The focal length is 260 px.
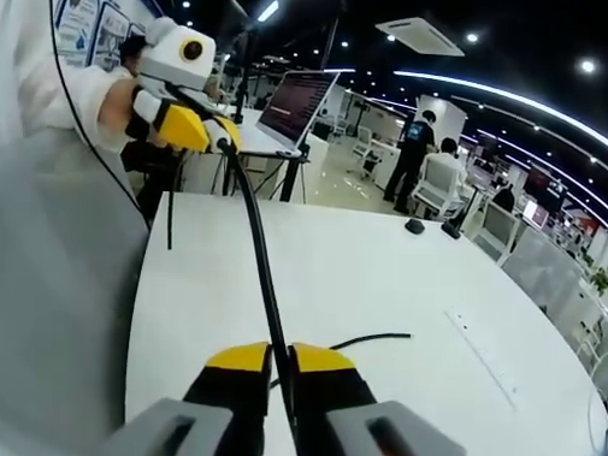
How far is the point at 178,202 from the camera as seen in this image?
0.556 meters

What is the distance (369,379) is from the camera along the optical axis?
0.292 meters

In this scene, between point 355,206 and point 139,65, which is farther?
point 355,206

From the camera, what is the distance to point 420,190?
8.906ft

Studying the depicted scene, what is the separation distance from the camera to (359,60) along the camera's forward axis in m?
4.527

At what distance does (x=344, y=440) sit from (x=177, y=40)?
1.013 feet

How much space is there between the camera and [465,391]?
0.947ft

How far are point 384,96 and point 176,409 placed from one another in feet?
21.337

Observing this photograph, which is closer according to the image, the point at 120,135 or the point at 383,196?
the point at 120,135

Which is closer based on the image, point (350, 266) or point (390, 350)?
point (390, 350)

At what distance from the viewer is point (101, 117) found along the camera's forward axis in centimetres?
20.7

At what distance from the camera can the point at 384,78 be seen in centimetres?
502.6

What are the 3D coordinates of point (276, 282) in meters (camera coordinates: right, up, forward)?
(-0.046, -0.092, 0.421)

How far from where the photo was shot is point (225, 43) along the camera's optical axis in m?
1.159

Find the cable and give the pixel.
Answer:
[258,254]

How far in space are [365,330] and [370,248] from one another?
0.283 meters

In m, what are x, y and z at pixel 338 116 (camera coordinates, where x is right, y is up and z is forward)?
(0.828, 2.555, 5.387)

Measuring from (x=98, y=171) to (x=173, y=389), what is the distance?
0.318 metres
